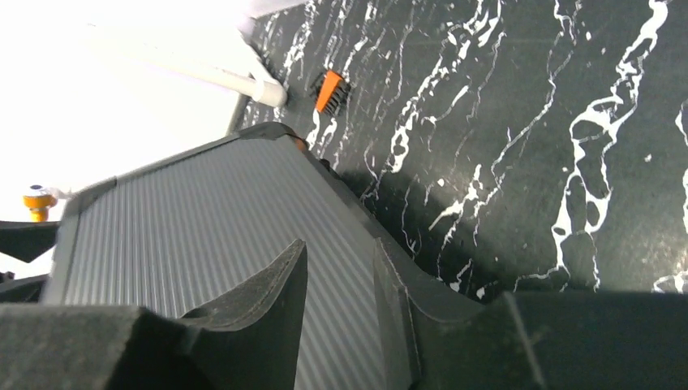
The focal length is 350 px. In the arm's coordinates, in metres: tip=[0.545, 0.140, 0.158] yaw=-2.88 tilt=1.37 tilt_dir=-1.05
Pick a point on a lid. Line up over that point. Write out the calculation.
Lid: pixel (187, 227)
Going straight down, the gripper lands at: (506, 273)
Gap right in the image ≈ -0.155 m
Gap up in the image ≈ 0.039 m
Image right, in the arm's axes = (cos(yaw), sin(yaw)) = (cos(-2.88), sin(-2.88)) = (-0.966, -0.259)
Image up, in the arm's axes = (-sin(yaw), cos(yaw)) = (0.259, -0.966)
Move = gap right · image right + gap up · image up = -0.155 · (-0.966, -0.259) + 0.039 · (0.259, -0.966) = (0.160, 0.002) m
New position = tip + move = (0.545, 0.140) + (0.160, 0.002) = (0.705, 0.142) m
Distance to move = √(0.160² + 0.002²) = 0.160 m
Lined up already (within 0.02 m)? 0.160 ≥ 0.02, so no
